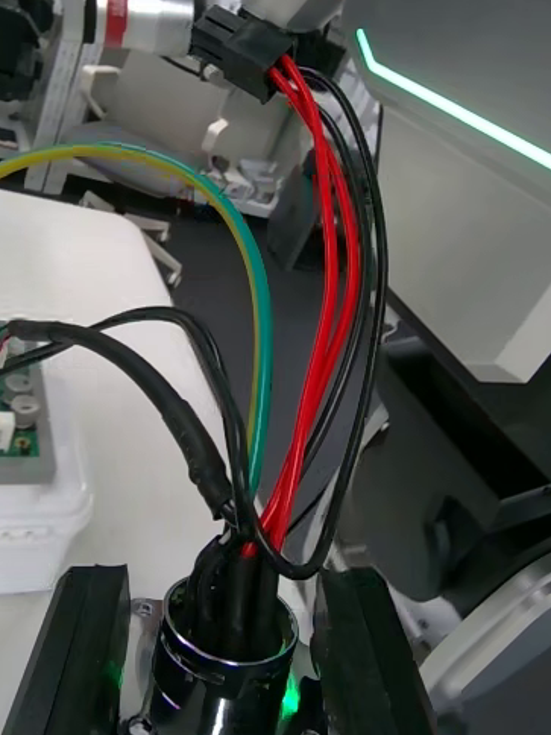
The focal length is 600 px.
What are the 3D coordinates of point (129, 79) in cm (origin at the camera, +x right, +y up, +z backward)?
(-52.8, 104.7, -205.3)

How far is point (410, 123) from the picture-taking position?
294 millimetres

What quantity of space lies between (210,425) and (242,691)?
648 mm

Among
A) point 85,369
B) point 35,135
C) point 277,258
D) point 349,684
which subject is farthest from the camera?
point 277,258

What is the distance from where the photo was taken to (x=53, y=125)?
93.52 inches

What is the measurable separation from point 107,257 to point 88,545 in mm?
567

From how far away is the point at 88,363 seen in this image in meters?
0.733

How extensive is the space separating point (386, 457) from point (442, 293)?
0.508 feet

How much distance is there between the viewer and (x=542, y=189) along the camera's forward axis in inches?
8.35

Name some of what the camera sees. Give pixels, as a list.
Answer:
- plug (243, 38)

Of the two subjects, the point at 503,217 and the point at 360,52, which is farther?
the point at 360,52

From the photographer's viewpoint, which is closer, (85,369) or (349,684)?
(349,684)

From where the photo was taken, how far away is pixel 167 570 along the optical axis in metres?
0.548

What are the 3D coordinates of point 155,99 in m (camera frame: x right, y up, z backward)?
(-0.441, 0.991, -2.100)

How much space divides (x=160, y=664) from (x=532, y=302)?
18.8cm

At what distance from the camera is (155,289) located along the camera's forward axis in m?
0.955

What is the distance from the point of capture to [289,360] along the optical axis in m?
2.366

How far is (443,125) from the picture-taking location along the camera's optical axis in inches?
10.29
